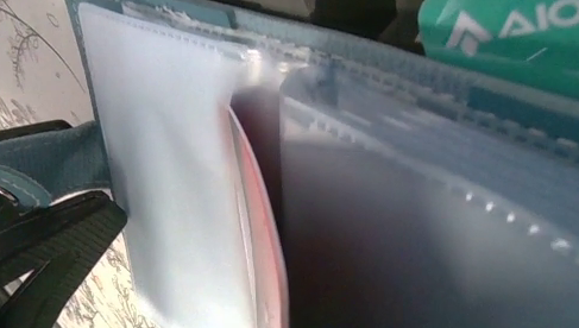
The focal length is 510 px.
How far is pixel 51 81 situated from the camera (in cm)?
16.7

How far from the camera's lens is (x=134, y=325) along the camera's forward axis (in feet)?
0.676

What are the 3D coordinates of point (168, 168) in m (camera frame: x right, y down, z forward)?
(-0.028, 0.001, 0.117)

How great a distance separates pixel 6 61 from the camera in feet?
0.635

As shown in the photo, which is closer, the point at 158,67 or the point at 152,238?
the point at 158,67

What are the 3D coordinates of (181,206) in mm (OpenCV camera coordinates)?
(-26, 10, 121)

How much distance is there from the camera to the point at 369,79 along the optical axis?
67mm

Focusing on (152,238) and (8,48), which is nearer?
(152,238)

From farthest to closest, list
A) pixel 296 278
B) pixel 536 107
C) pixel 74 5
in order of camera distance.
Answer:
pixel 74 5 > pixel 296 278 > pixel 536 107

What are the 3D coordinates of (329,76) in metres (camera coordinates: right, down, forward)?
(0.005, -0.012, 0.069)

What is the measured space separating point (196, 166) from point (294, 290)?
3.8 cm

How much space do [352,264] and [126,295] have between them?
0.153m

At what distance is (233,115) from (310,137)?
2.9 centimetres

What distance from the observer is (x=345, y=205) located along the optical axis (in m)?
0.066

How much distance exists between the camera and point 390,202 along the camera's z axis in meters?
0.060

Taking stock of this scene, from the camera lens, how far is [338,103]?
0.209 ft

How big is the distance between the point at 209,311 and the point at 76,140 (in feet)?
0.190

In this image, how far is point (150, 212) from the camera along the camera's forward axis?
0.133 meters

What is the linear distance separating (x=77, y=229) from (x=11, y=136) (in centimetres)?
3.4

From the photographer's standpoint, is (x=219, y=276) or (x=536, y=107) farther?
(x=219, y=276)

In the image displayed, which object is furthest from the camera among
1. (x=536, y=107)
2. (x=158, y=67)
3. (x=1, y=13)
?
(x=1, y=13)

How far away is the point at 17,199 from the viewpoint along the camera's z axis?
12.2 cm

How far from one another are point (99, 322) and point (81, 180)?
14.7 cm
